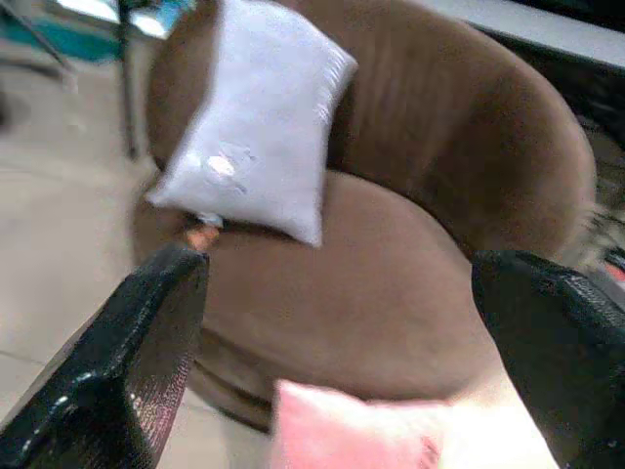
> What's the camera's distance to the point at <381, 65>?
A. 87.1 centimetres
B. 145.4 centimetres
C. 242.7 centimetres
A. 87.1 centimetres
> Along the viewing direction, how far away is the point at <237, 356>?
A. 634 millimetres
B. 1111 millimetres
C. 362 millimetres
A. 634 millimetres
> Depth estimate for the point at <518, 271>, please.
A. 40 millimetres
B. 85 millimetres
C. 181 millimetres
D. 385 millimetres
B. 85 millimetres
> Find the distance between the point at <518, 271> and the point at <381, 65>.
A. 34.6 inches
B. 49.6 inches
A. 34.6 inches
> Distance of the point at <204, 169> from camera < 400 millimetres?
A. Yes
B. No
B. No
